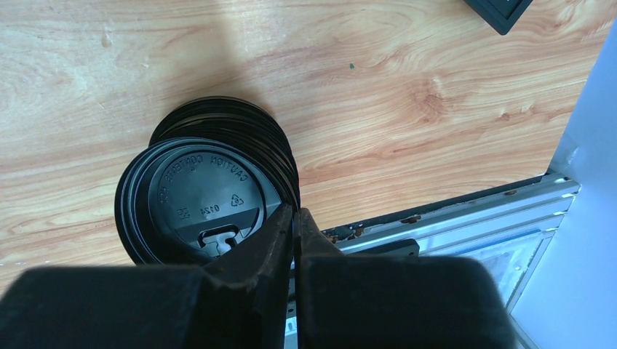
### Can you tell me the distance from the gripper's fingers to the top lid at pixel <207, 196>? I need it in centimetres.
~4.6 centimetres

